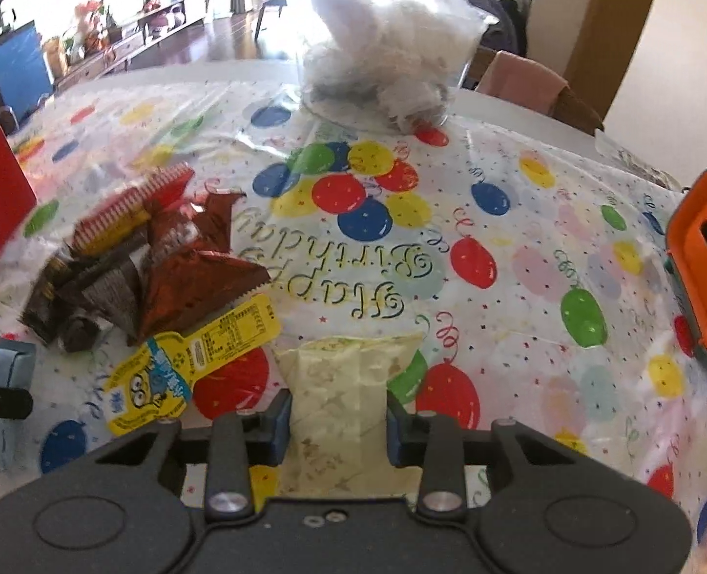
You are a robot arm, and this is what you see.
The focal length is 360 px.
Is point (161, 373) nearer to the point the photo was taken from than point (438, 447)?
no
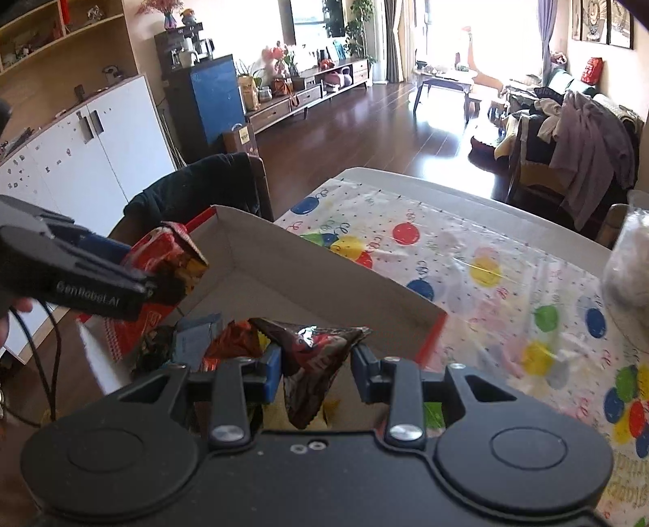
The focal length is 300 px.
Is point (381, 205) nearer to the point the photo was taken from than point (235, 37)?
yes
